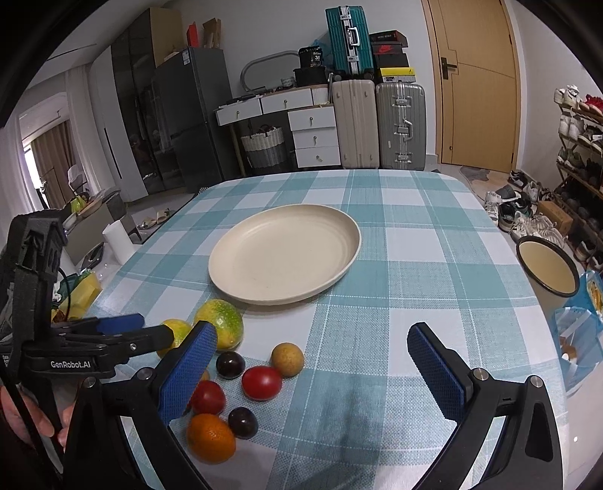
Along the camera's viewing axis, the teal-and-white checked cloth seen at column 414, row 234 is 12.3 inches out.
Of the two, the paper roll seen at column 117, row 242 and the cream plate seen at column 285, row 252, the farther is the paper roll.
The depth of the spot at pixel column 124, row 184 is 85.4 inches.
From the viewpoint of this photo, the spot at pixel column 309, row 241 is 12.7 inches away.
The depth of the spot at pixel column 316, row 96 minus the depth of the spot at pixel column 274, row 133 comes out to -9.4 inches.
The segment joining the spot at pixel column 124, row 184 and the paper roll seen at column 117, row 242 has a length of 107.0 inches.
